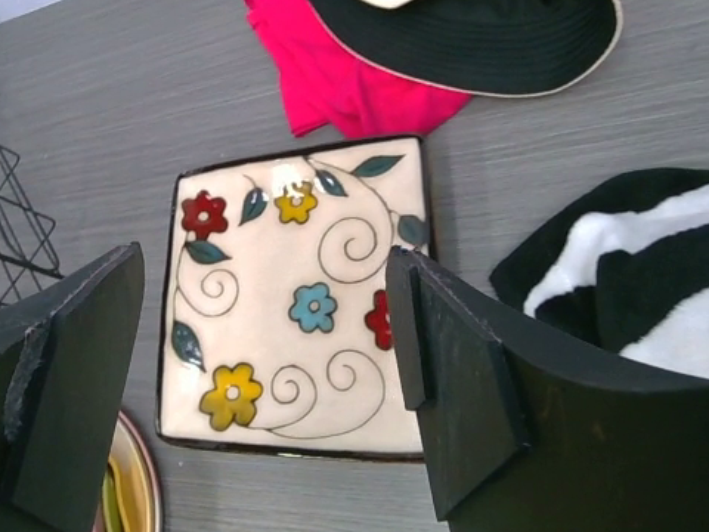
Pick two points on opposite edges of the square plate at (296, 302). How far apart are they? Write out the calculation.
Real size ~ 20.9 cm
Edges: (287, 452), (304, 151)
Apparent size = sqrt((304 - 287)**2 + (452 - 151)**2) = 301 px
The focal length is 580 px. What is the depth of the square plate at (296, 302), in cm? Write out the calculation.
Distance from the camera = focal length * real size / apparent size = 580 * 20.9 / 301 = 40.3 cm
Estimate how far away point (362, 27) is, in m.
0.476
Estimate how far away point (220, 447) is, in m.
0.394
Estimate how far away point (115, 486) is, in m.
0.425
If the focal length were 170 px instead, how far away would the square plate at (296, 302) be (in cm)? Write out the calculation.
Distance from the camera = focal length * real size / apparent size = 170 * 20.9 / 301 = 11.8 cm
